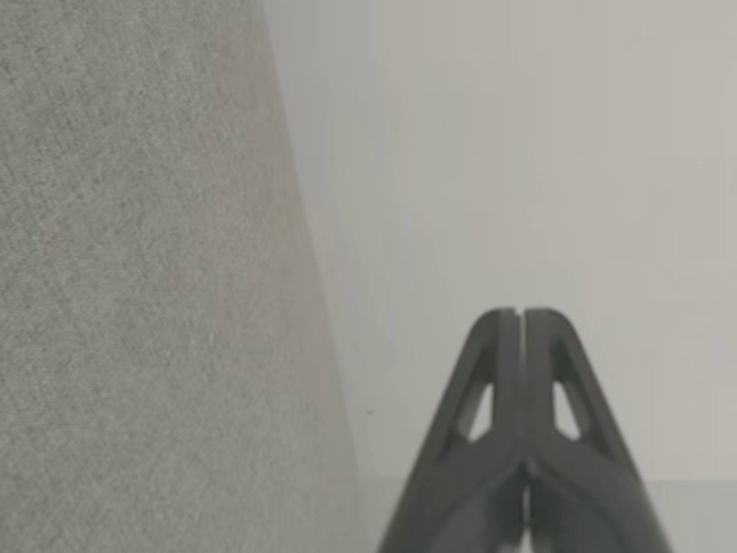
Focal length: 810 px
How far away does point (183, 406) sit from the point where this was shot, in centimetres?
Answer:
28.9 centimetres
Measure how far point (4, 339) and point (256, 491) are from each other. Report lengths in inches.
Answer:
6.5 inches
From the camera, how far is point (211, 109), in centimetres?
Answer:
31.1 centimetres
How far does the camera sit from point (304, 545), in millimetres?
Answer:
413 millimetres
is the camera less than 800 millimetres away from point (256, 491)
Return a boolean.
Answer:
true
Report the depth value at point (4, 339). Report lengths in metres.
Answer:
0.210 metres
